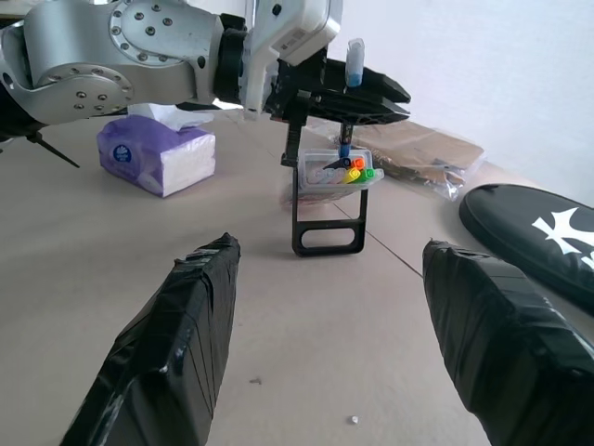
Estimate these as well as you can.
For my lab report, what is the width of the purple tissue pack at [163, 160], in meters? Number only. 0.081
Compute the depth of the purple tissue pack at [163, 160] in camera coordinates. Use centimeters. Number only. 39.8
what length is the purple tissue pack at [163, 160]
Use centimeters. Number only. 13.9
